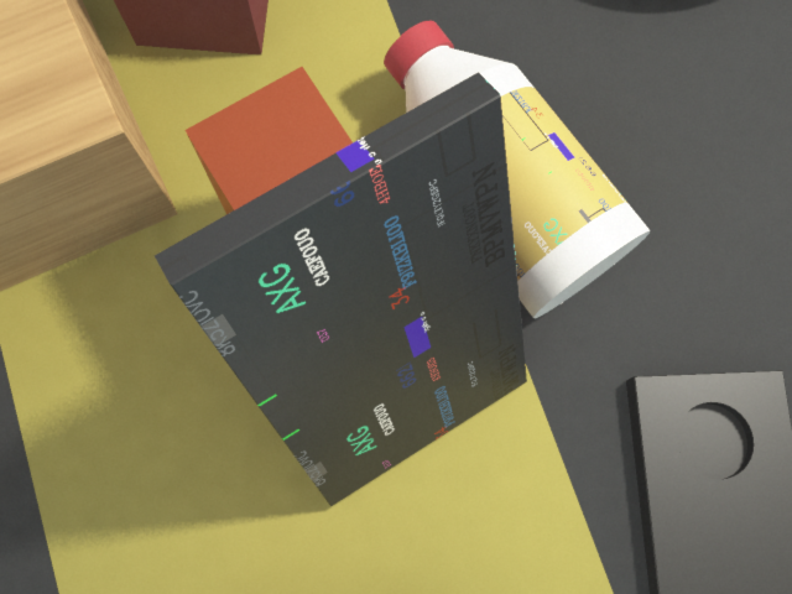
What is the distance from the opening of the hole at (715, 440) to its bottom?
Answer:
7 millimetres
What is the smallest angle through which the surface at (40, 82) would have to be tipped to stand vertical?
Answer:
90°
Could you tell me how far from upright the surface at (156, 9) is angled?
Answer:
0°
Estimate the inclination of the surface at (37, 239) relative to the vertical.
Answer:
0°
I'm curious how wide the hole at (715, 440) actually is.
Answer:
33 millimetres
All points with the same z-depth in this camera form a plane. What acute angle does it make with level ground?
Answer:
14°
